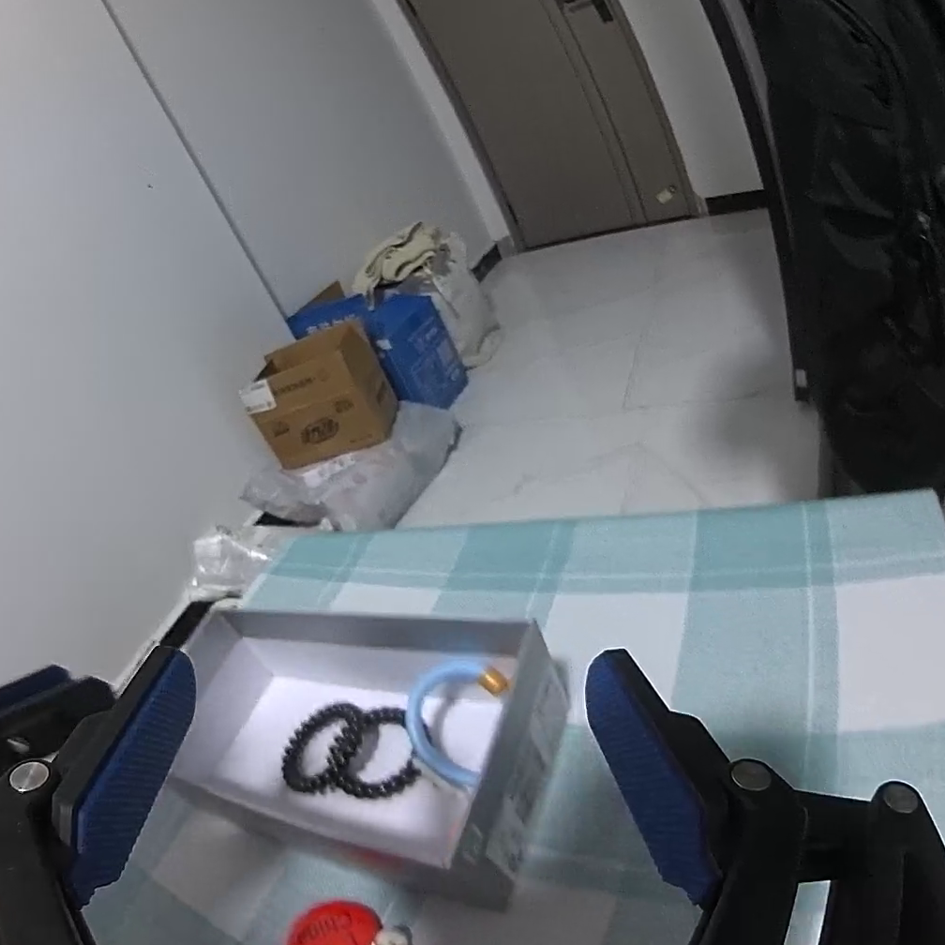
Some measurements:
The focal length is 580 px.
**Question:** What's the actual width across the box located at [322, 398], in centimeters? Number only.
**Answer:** 28.5

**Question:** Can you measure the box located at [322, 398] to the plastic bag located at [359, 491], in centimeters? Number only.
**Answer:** 20.6

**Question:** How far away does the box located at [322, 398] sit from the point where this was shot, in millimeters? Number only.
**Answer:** 1137

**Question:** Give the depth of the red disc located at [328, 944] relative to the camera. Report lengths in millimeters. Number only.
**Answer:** 173

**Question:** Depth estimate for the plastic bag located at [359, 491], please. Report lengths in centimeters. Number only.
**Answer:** 109.0

